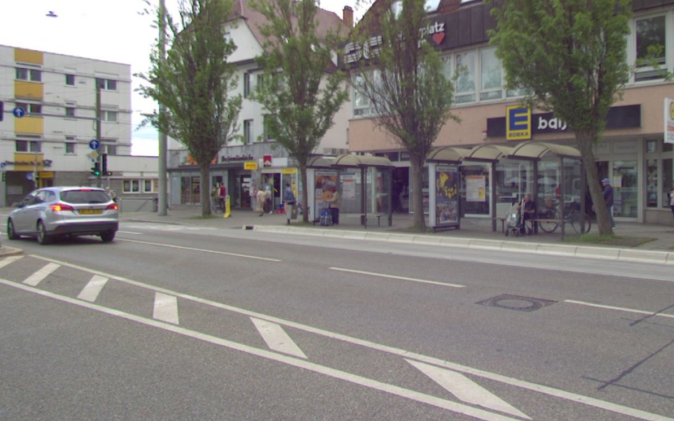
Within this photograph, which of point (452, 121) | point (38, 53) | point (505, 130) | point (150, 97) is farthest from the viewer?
point (38, 53)

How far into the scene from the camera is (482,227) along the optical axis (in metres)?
20.2

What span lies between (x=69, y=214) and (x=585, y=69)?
13.2 m

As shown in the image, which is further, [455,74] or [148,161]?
[148,161]

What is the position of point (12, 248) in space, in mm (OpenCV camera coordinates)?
(-7818, 870, 14651)

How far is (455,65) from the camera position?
77.2 ft

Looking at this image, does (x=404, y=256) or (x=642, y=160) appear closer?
(x=404, y=256)

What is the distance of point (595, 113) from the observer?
45.9 feet

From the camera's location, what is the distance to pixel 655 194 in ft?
63.8

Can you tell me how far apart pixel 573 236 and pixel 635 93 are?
5.68 metres

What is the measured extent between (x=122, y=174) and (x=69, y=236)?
159 ft

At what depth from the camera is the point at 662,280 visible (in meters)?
8.54

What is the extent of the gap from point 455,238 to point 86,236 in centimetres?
970

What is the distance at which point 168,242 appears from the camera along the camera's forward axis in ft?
54.6

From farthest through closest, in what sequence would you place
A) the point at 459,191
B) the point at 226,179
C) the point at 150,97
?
the point at 226,179, the point at 150,97, the point at 459,191

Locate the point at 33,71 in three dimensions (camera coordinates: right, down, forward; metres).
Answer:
(-29.39, -13.27, 57.61)

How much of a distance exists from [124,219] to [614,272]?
11839 millimetres

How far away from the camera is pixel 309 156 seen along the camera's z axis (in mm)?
23552

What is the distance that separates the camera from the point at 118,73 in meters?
63.1

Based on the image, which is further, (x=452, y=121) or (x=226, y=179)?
(x=226, y=179)

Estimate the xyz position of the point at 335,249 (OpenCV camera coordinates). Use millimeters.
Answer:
(12, 945, 14242)

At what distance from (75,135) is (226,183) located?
30.4m

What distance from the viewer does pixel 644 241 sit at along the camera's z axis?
45.8 feet
